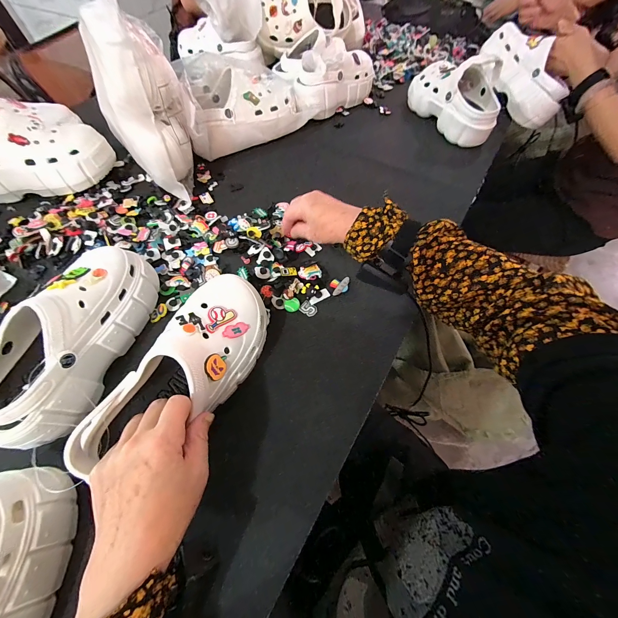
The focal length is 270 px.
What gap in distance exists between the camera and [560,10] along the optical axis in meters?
0.644

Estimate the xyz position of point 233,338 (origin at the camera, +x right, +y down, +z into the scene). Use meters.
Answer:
(-0.083, 0.032, 0.291)

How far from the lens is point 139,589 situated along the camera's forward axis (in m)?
0.164

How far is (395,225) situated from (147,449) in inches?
12.62

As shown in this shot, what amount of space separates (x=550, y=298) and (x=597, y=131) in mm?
713

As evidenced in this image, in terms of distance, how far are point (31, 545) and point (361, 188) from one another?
2.168 ft

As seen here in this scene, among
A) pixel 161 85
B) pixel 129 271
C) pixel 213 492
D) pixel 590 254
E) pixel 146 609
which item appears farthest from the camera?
pixel 590 254

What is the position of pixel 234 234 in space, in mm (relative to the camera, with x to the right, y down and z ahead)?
(-129, -129, 460)

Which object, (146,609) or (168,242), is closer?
(146,609)

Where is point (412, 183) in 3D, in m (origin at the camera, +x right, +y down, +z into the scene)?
(0.214, -0.260, 0.553)

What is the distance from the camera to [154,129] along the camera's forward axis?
1.363 feet

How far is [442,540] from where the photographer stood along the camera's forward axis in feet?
0.764

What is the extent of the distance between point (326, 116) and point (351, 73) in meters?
0.111

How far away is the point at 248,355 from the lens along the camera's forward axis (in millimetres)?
310

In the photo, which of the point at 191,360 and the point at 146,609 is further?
the point at 191,360

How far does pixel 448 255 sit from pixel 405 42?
3.212 feet

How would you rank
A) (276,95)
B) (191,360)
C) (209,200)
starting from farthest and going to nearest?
(276,95) → (209,200) → (191,360)

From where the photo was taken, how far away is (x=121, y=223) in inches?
18.90

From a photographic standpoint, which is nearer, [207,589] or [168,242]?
[207,589]

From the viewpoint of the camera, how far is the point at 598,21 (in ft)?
4.021

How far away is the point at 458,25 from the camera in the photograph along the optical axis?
0.910 meters

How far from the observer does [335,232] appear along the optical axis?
1.132ft

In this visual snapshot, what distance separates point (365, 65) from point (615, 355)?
80.0cm
